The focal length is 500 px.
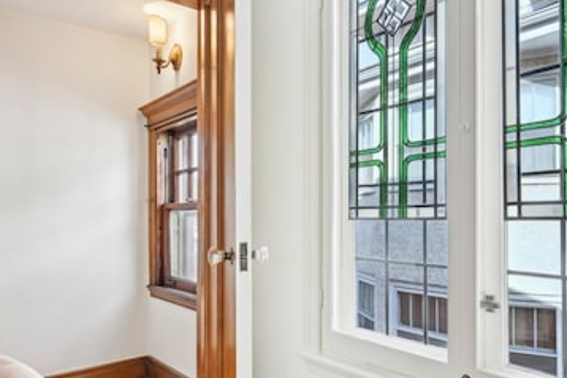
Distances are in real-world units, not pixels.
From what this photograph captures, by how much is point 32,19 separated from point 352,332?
270 cm

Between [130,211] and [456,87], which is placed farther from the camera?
[130,211]

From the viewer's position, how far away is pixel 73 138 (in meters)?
3.29

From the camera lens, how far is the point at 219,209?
1.83 meters

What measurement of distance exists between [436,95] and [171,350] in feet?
7.62

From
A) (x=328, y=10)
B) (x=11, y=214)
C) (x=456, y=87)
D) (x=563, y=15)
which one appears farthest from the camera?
(x=11, y=214)

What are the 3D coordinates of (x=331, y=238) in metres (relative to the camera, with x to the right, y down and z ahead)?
(0.19, 0.19, 1.85)

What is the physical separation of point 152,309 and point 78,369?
1.73 ft

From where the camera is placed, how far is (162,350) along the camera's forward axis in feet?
10.5

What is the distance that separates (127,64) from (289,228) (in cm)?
201

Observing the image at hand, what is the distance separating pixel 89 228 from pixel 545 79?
2839mm

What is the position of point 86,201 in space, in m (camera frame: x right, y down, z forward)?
(-1.19, 0.09, 3.30)

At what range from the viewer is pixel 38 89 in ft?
10.5

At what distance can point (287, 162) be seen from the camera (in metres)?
2.08

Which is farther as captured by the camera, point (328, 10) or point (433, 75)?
point (328, 10)

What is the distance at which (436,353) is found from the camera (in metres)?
1.47

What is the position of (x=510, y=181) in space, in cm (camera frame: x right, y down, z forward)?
(62, -2, 127)

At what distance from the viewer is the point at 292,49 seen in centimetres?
207

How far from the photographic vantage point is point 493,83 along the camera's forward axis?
4.35 feet

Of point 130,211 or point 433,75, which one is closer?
point 433,75

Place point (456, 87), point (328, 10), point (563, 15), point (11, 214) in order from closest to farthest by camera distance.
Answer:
1. point (563, 15)
2. point (456, 87)
3. point (328, 10)
4. point (11, 214)

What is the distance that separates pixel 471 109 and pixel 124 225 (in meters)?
2.61

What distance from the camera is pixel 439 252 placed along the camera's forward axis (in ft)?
4.95
